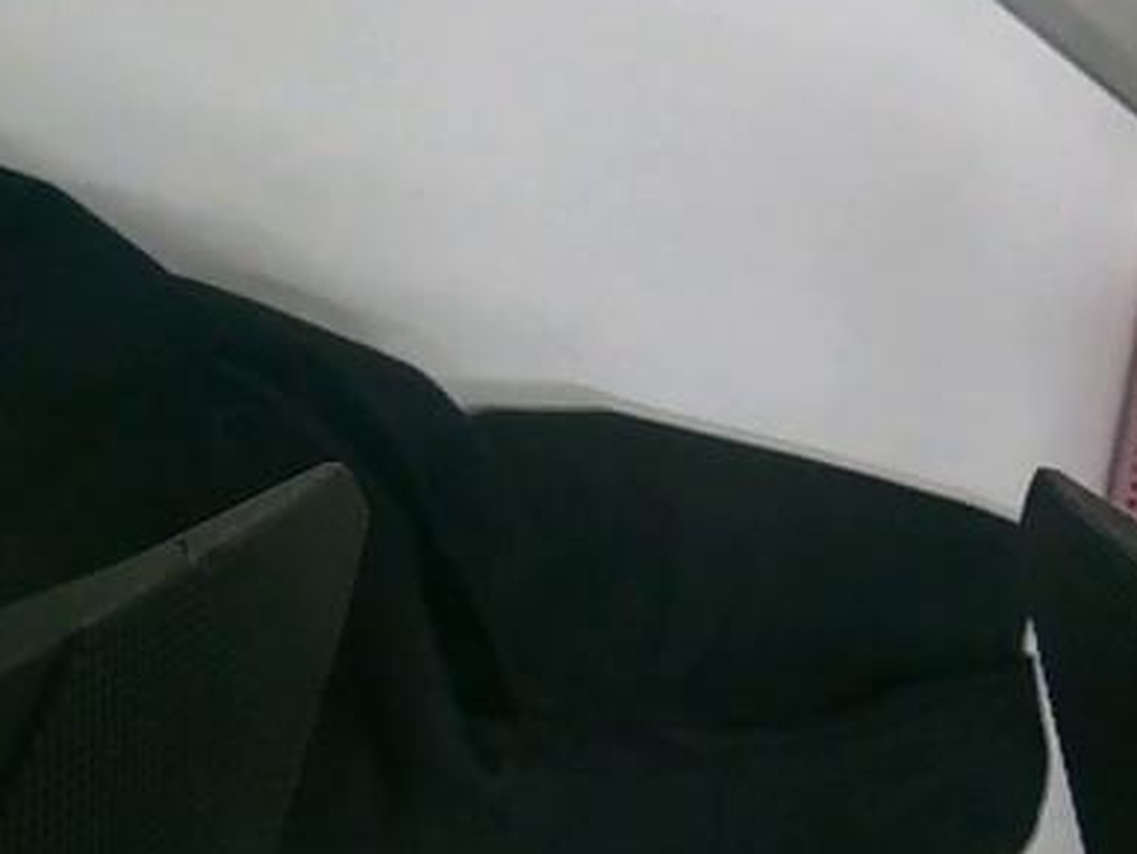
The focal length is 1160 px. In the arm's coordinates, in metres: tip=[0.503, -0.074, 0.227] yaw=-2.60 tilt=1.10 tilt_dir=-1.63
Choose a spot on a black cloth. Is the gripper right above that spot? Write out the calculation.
Black cloth: at (681, 696)
Spot straight below the gripper: (104, 385)
Offset right in the image ~ 0.205 m
Offset up in the image ~ -0.130 m
Image right, in the arm's axes = (cos(yaw), sin(yaw)) = (cos(-2.60), sin(-2.60)) = (-0.857, -0.516)
Image up, in the arm's axes = (-sin(yaw), cos(yaw)) = (0.516, -0.857)
Move = offset right * image right + offset up * image up = 0.205 * (-0.857, -0.516) + (-0.130) * (0.516, -0.857) = (-0.243, 0.006) m
Goal = tip + move = (0.503, -0.074) + (-0.243, 0.006) = (0.260, -0.068) m
Length of the move = sqrt((-0.243)**2 + 0.006**2) = 0.243 m
Lined up (within 0.02 m)? 0.243 >= 0.02, so no
